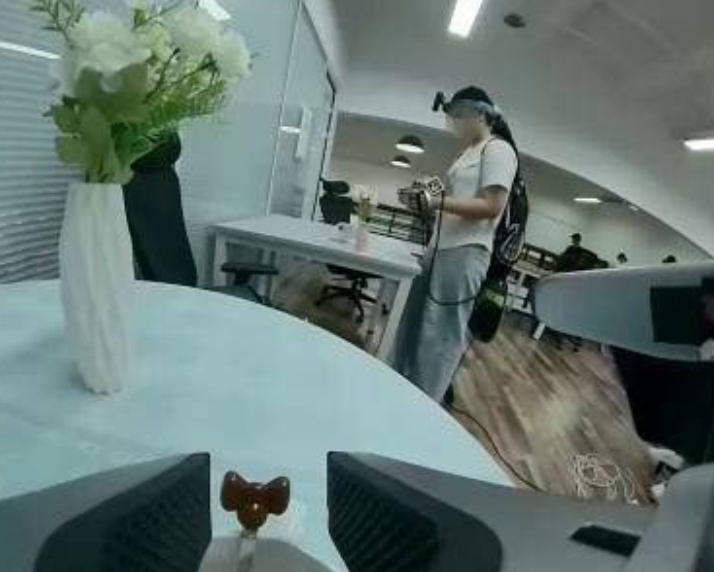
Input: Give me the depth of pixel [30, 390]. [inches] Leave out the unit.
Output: 6.7
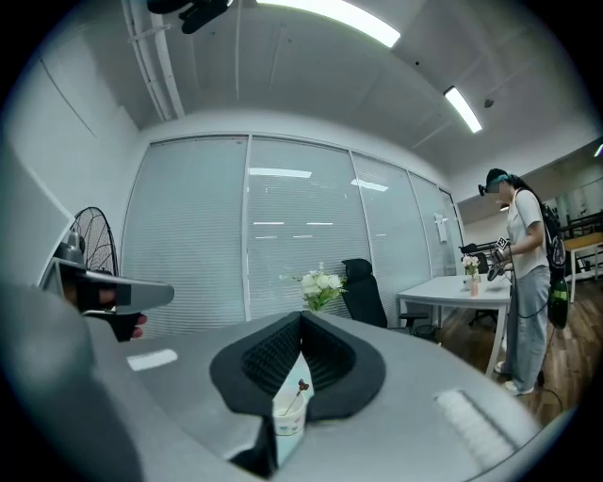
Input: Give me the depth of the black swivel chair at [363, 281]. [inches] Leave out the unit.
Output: 41.4
